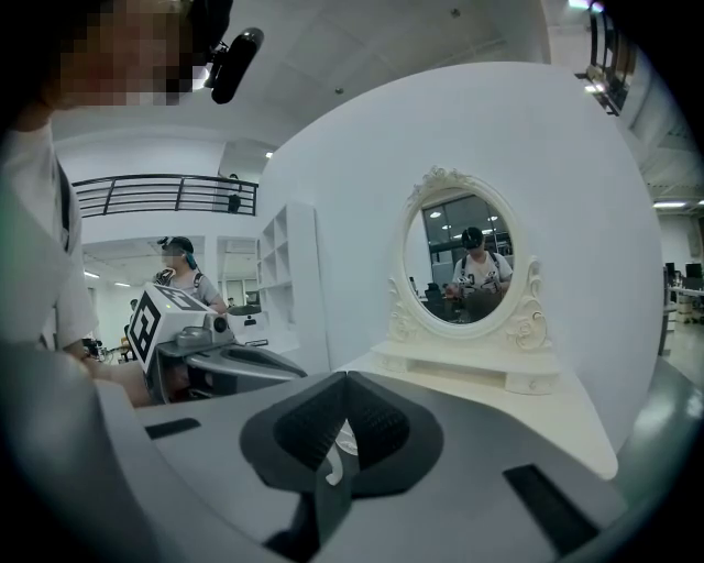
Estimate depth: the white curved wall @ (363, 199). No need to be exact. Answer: 37 inches
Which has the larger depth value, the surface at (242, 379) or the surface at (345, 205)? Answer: the surface at (345, 205)
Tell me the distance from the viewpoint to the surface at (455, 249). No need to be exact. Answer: 23 inches
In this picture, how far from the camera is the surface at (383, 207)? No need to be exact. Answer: 33 inches
